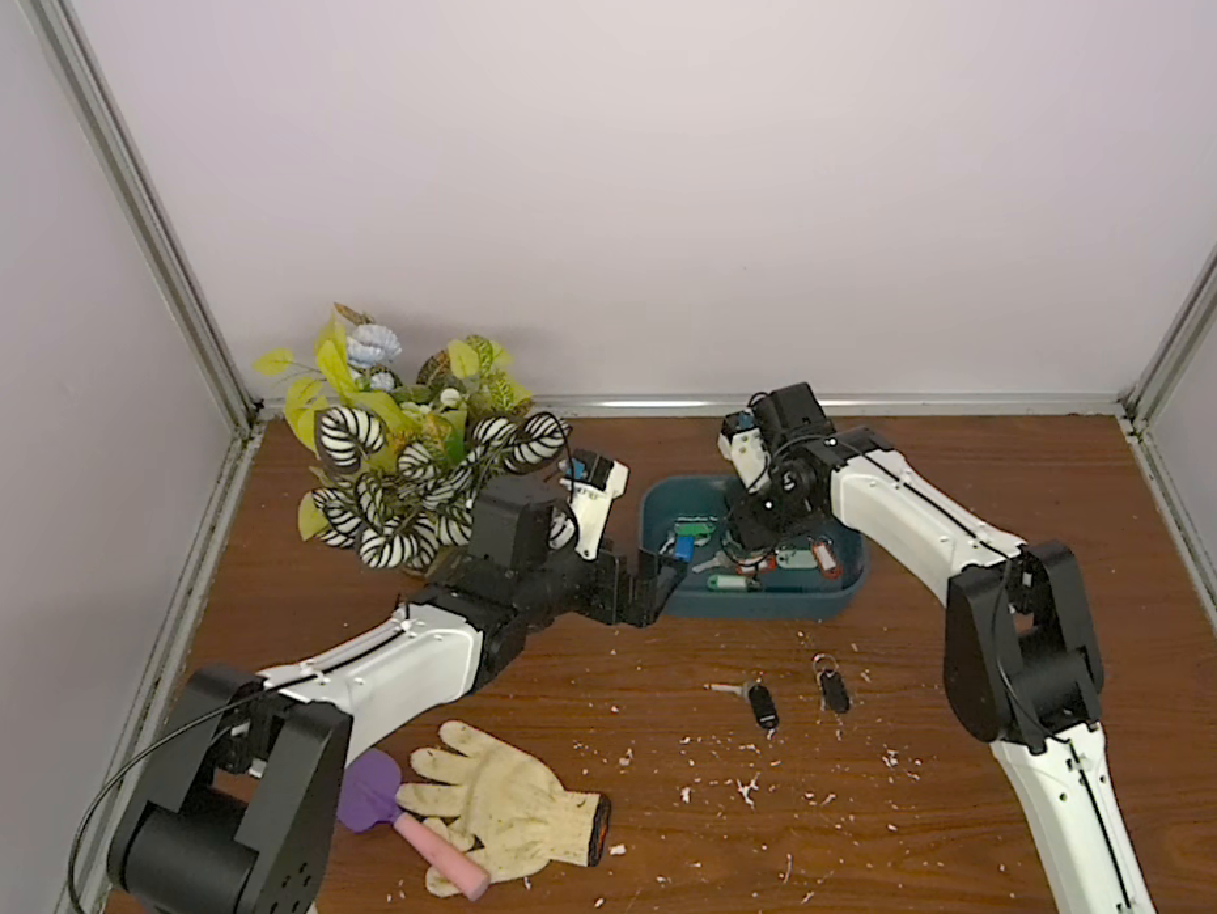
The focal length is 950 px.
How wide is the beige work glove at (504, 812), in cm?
10.0
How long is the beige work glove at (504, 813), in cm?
20.5
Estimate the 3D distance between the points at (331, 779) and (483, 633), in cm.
19.5
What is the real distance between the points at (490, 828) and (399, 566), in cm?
26.1
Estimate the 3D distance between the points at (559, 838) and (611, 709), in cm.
14.3
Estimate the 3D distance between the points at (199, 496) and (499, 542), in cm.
65.9
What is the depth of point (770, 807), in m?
0.903
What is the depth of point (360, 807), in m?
0.888
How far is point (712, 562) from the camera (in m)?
1.078
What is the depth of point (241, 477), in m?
1.210
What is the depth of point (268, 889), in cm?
46.9
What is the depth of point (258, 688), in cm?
51.8
